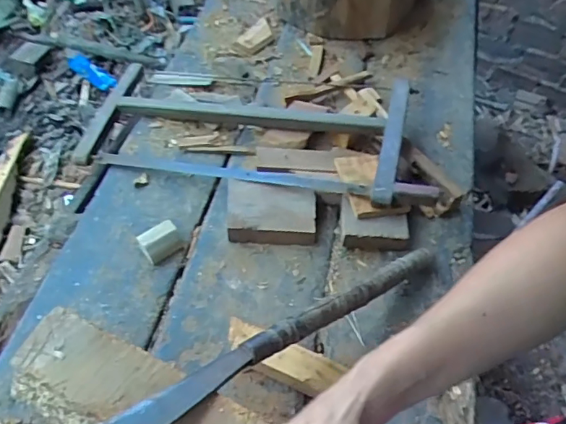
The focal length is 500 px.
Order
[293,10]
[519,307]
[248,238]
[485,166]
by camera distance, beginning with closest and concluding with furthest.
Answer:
[519,307] → [248,238] → [293,10] → [485,166]

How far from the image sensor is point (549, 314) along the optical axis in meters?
0.353

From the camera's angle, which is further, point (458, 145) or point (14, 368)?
point (458, 145)

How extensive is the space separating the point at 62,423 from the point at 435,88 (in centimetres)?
91.9

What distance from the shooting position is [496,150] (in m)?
1.858

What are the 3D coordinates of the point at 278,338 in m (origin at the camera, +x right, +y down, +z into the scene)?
(-0.005, 0.144, 0.572)

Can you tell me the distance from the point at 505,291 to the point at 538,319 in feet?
0.098

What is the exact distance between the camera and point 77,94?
1722mm

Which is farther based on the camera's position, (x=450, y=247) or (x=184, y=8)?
(x=184, y=8)

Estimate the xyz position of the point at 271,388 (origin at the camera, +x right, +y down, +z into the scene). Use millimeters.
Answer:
(-16, 238, 675)

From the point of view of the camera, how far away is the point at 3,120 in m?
1.674

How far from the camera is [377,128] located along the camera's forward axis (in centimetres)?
90.6

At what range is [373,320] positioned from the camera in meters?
0.750

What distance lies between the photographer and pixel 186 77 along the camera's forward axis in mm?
1053

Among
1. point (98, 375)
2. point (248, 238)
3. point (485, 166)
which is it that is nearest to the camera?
point (98, 375)

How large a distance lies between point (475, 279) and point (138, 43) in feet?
5.692

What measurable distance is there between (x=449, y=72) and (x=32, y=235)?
1202 mm

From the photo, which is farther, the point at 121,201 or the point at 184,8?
the point at 184,8

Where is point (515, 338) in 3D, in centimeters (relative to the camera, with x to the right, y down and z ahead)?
(16.3, 8.9, 35.3)

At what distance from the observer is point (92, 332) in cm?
53.8

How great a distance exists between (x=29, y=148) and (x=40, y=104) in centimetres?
21.4

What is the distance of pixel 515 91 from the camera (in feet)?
7.103

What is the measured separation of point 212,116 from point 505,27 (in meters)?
1.490
